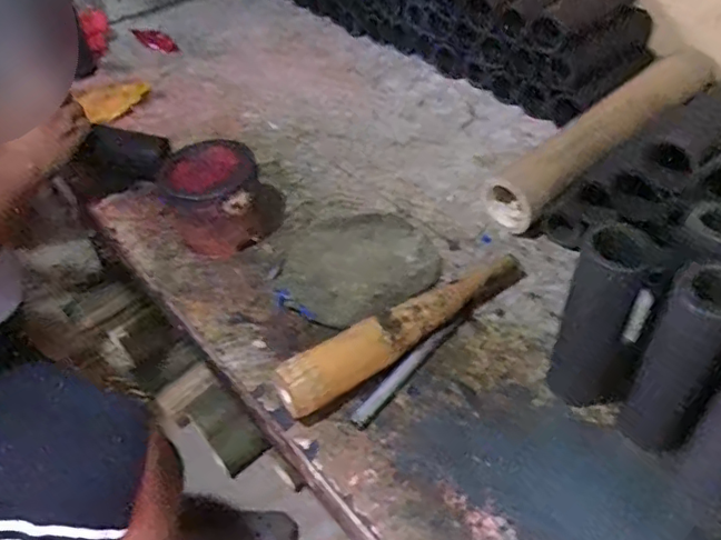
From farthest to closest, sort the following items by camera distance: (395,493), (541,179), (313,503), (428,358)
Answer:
(313,503) → (541,179) → (428,358) → (395,493)

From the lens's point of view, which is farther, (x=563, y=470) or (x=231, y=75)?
(x=231, y=75)

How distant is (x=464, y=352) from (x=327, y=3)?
0.815 metres

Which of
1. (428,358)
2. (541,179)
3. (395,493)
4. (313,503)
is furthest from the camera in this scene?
(313,503)

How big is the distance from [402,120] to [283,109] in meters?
0.182

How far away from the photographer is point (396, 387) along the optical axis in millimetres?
585

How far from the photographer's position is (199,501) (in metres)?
1.007

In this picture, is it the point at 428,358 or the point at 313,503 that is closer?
the point at 428,358

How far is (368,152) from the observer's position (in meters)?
0.871

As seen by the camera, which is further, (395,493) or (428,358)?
(428,358)

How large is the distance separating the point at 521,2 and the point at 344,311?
21.38 inches

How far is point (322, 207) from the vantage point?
0.761m

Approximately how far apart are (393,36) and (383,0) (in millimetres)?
58

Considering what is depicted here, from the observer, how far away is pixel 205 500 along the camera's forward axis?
1.003 meters

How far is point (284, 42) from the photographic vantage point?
3.801ft

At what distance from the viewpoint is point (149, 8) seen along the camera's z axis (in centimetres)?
103.7

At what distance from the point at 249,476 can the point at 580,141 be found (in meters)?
0.781

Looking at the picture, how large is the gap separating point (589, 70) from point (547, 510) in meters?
0.623

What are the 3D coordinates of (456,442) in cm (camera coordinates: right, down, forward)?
(8.5, 15.2, 55.2)

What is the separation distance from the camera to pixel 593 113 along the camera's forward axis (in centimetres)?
74.3

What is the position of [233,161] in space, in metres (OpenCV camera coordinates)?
(-0.155, -0.132, 0.763)

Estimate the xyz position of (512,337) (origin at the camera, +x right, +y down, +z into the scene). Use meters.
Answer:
(0.152, 0.068, 0.630)

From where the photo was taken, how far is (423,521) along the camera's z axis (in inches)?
19.84
